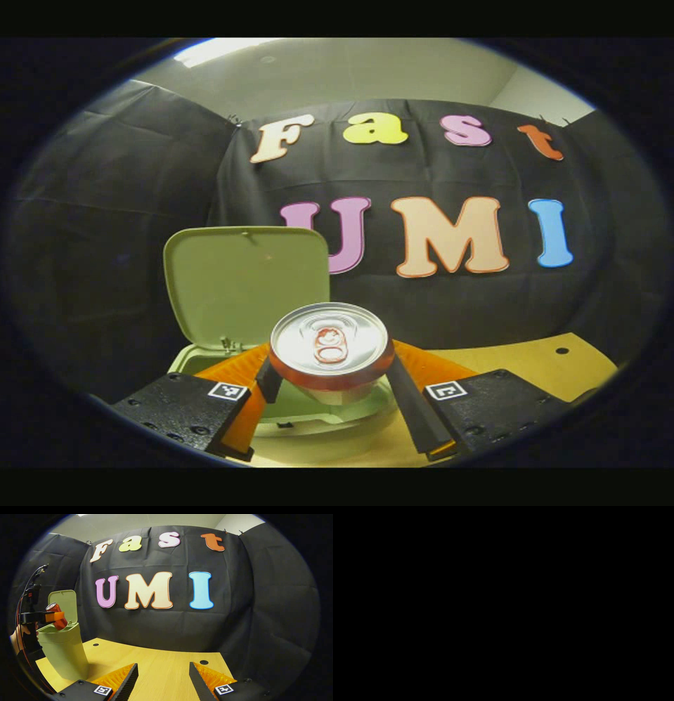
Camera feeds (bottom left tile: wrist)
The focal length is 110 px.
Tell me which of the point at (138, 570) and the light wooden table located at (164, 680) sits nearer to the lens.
the light wooden table located at (164, 680)
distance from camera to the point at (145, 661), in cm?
53.2 cm
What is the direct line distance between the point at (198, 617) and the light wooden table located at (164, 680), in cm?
48.0 cm
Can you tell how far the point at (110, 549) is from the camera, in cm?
85.7 cm
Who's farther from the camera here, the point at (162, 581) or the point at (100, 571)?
the point at (100, 571)
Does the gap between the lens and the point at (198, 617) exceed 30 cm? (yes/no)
yes
